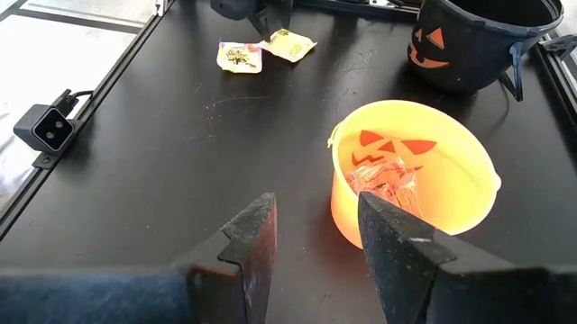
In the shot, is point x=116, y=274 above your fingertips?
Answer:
Nope.
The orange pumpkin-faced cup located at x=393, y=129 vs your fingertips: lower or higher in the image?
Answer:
Higher.
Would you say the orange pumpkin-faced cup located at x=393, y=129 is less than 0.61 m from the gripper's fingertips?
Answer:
Yep.
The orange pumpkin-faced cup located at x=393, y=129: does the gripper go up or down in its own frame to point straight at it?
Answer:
Down.
